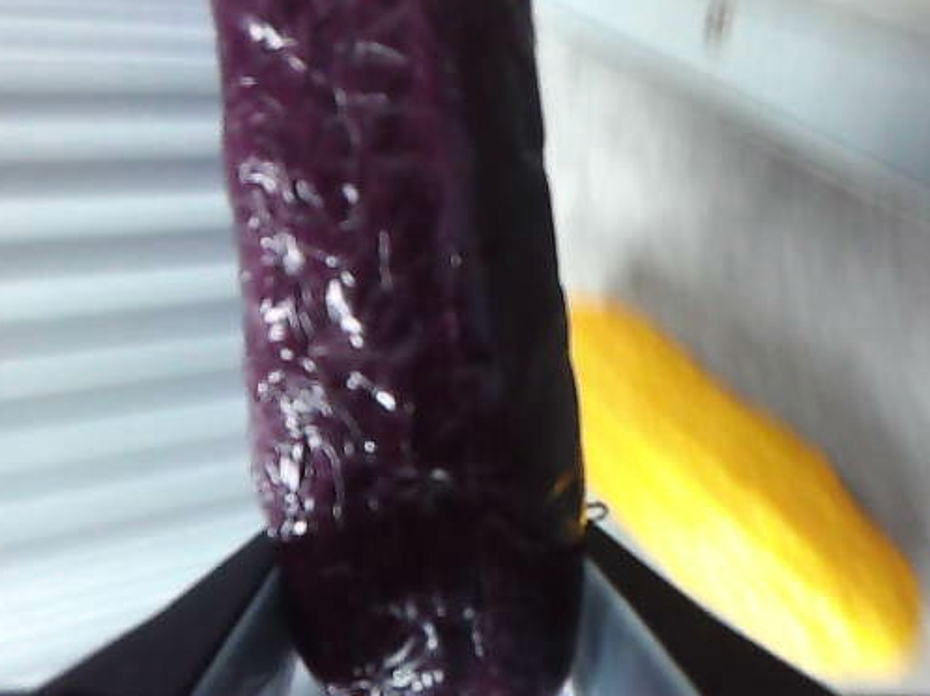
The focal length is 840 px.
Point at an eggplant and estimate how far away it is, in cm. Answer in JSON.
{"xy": [395, 337], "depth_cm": 9.3}
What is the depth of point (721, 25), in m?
0.23
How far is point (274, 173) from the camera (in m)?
0.09
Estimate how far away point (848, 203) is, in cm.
20.1
